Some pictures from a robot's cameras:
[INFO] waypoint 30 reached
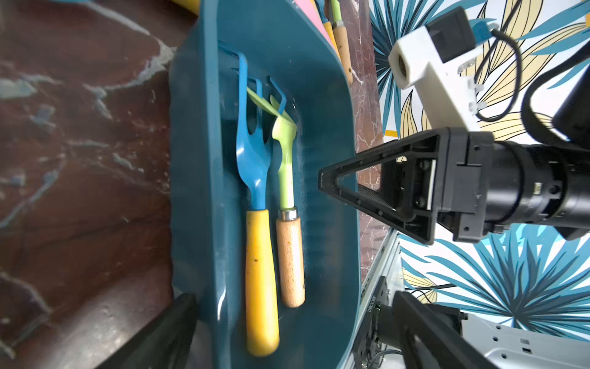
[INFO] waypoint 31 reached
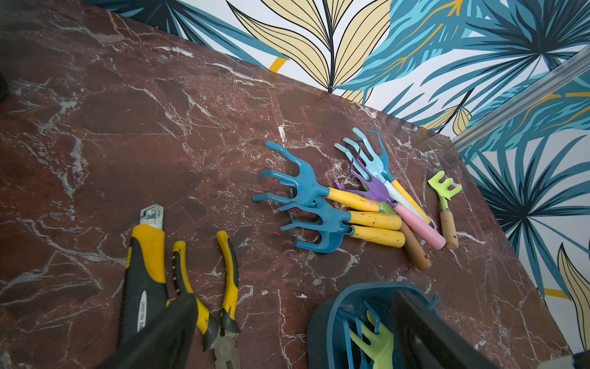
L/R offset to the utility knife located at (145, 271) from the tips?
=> Left: 5.3 inches.
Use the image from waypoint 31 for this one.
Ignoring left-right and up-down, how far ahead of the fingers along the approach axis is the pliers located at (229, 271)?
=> 3.7 inches.
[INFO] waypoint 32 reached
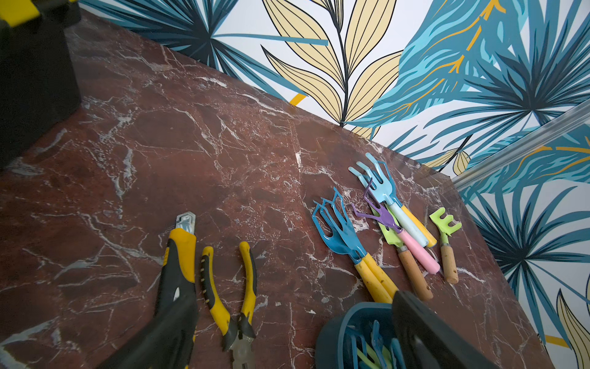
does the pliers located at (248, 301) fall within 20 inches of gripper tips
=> Yes.
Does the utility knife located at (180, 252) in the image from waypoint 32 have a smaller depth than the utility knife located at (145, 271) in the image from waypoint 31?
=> No.
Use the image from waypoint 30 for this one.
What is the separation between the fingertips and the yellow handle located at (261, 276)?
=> 2.6 inches.
